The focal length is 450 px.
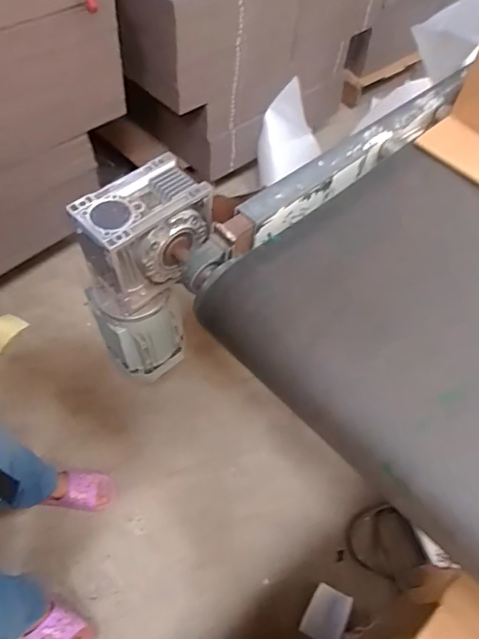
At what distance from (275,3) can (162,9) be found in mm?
493

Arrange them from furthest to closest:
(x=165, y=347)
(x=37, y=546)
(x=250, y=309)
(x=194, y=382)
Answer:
(x=194, y=382)
(x=37, y=546)
(x=165, y=347)
(x=250, y=309)

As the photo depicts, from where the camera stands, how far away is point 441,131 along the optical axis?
934 mm

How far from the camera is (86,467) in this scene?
1304 mm

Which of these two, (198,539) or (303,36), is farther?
(303,36)

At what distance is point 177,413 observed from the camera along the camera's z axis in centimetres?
139.6

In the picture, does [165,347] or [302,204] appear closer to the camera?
[302,204]

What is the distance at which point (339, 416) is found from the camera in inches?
24.07

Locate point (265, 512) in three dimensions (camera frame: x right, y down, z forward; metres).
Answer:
(0.076, 0.547, 1.217)

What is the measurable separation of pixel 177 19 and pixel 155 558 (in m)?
1.501

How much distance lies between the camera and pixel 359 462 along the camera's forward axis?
1.964 feet

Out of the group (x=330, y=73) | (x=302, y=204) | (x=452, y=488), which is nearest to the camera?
(x=452, y=488)

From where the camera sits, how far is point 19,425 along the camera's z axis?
135.5 centimetres

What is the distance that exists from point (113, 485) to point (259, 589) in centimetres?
49.7

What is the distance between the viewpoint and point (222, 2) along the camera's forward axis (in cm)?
142.2

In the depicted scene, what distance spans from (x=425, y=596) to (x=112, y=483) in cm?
88.1

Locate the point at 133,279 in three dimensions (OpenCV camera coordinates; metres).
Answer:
(-0.189, -0.065, 0.838)

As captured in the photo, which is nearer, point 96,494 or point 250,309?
point 250,309

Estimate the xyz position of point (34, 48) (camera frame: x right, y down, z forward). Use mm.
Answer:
(-479, -631, 1162)

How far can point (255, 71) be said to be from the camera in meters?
1.754

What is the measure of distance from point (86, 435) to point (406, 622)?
3.296 feet

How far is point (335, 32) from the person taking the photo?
1.863m

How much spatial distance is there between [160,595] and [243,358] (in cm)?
79.4
